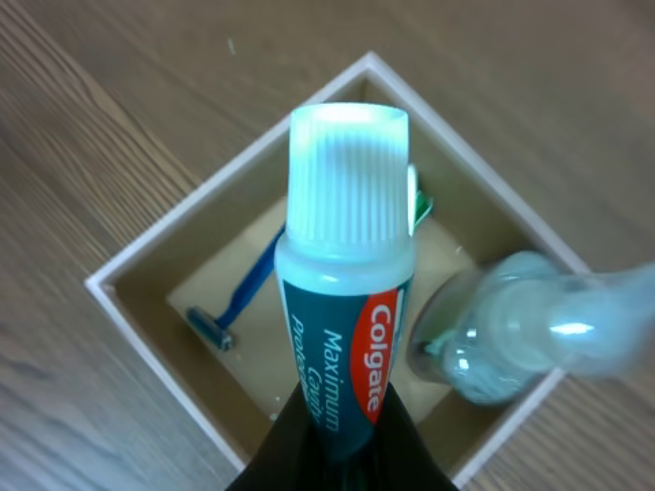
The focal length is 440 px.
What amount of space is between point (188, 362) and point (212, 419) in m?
0.046

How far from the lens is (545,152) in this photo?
1.124 ft

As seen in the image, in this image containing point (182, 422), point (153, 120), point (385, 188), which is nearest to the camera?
point (385, 188)

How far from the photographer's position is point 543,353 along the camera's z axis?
177 millimetres

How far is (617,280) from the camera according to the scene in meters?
0.155

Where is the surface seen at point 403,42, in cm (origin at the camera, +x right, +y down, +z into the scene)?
(6.2, -16.6, 35.8)

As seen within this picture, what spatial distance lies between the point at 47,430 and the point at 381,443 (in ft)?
1.027

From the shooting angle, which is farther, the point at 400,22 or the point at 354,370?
the point at 400,22

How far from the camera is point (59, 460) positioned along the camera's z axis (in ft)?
0.957

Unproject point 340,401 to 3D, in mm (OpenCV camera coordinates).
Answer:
(2, 24, 68)

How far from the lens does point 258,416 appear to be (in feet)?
0.923

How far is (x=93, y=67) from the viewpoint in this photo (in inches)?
13.66

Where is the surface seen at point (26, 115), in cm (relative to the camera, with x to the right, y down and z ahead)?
(-22.7, -9.8, 33.8)

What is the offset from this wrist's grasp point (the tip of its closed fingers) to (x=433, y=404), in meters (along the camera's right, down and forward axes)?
(0.070, 0.075, 0.207)

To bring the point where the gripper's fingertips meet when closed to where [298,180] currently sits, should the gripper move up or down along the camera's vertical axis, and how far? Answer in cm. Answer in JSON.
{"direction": "up", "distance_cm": 4.4}

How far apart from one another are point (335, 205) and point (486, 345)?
0.166m

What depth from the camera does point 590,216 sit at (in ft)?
1.092

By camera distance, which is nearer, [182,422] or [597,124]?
[182,422]

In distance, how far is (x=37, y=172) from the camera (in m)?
0.329

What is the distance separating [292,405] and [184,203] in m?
0.164

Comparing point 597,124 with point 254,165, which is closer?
point 254,165

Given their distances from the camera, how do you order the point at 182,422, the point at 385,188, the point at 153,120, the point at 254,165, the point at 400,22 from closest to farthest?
the point at 385,188 < the point at 254,165 < the point at 182,422 < the point at 153,120 < the point at 400,22

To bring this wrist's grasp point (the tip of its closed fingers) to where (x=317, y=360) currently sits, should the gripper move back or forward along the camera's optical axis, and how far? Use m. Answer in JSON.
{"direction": "back", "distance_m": 0.030}

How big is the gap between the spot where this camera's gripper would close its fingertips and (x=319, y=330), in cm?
4.1

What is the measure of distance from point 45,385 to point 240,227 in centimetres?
16.7

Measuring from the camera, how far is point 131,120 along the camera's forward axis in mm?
339

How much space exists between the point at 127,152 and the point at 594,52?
386 mm
